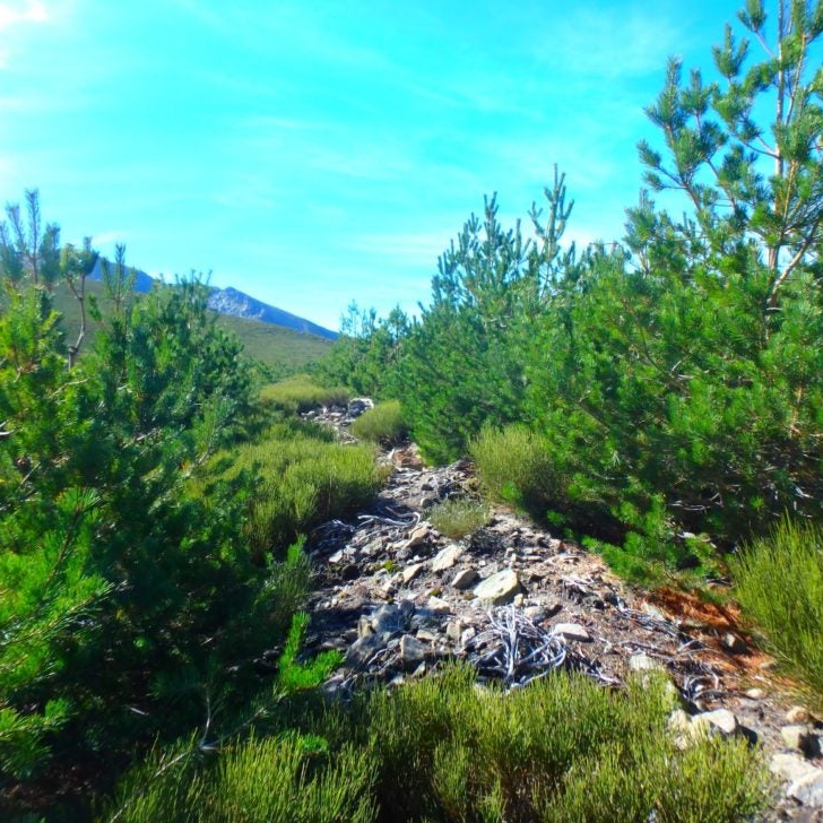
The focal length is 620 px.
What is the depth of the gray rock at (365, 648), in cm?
335.4
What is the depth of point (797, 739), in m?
2.650
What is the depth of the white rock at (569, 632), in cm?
346.9
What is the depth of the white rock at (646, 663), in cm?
322.7
